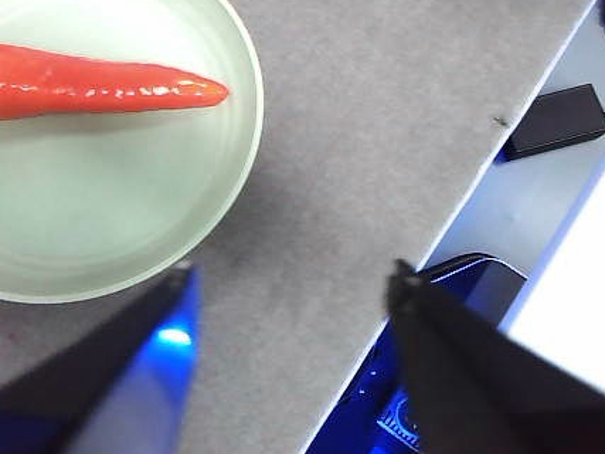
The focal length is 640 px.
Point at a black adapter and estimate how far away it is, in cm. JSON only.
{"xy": [568, 117], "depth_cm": 110.2}
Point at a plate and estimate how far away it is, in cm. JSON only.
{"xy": [61, 207], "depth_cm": 34.1}
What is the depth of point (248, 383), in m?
0.315
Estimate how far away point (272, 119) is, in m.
0.355
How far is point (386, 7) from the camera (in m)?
0.376
